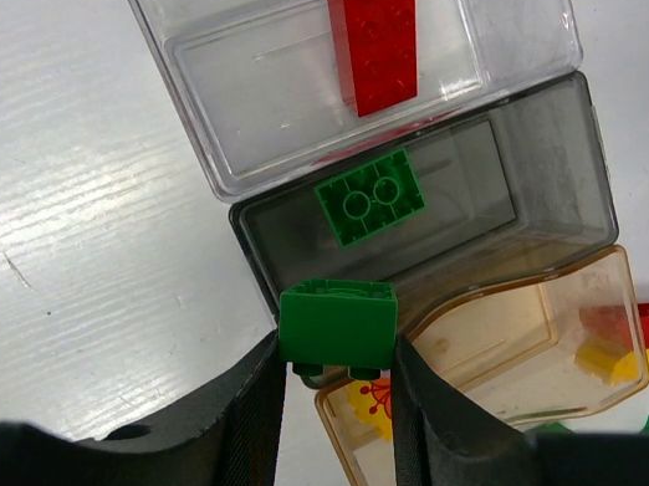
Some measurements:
Determine which of the long red brick at [372, 44] and the amber tray at [509, 342] is closer to the gripper's fingertips and name it.
the long red brick
Which should be considered closer to the gripper's fingertips, the green block at [338, 327] or the smoky grey tray at [521, 168]?
the green block
In the photo, is the smoky grey tray at [521, 168] right or left of the squat green brick at [373, 201]?
right
